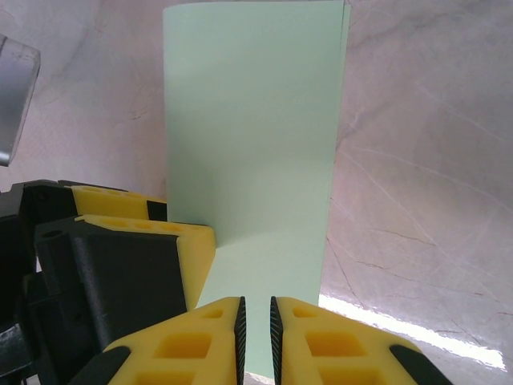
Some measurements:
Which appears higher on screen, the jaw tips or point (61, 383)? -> the jaw tips
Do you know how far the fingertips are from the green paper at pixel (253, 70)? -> 10.7 cm
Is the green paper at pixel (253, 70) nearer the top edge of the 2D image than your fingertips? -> yes
